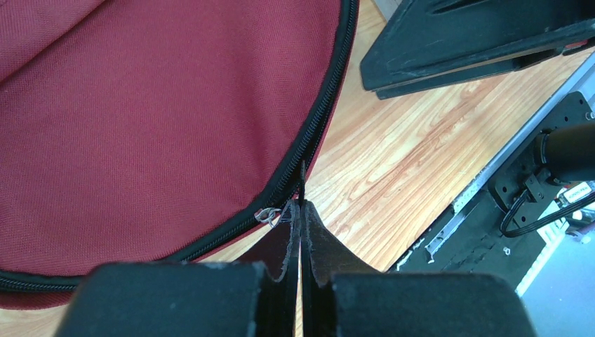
Need depth of the point at <544, 229> from the camera. -> 34.2 cm.
Need depth of the point at <83, 194> from the camera. -> 18.4 cm.
Need depth of the point at <92, 216> from the camera. -> 18.4 cm.
Need depth of the point at <168, 43> from the camera. -> 20.9 cm.
Need depth of the point at <102, 247> from the camera. -> 18.4 cm.
Need depth of the point at <548, 276> from the camera. -> 33.4 cm.
What is the distance between the camera and the point at <490, 100>? -> It's 34.0 cm away.
What distance separates the point at <490, 100> from the point at <83, 194>? -> Straight line: 39.1 cm.
